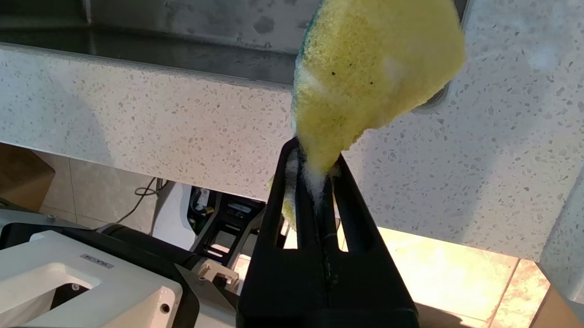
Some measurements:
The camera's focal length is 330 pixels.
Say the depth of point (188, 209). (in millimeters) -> 1078 millimeters or so.
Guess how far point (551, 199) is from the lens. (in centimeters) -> About 24.7 centimeters from the camera.
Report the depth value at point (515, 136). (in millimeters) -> That's 238 millimeters.
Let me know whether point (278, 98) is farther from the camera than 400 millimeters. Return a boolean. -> false
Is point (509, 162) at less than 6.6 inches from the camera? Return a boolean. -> false
